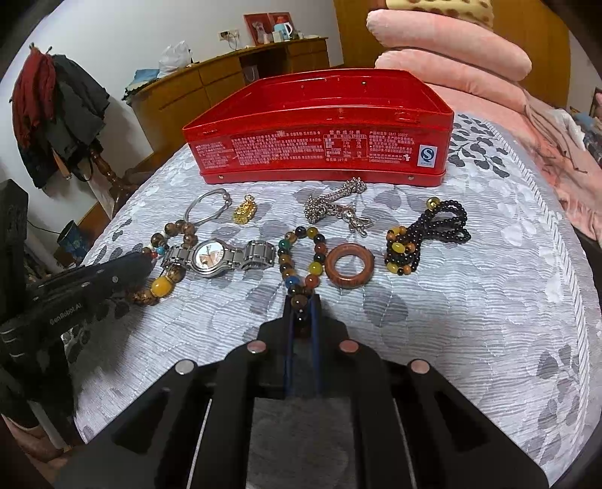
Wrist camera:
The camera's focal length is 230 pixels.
Which is at a greater distance from the camera, pixel column 158, row 153 or pixel column 276, row 141?
Pixel column 158, row 153.

How far is pixel column 174, row 90 away from pixel column 218, row 199?
148.3 centimetres.

Estimate the camera's range to pixel column 213, row 99.
131.9 centimetres.

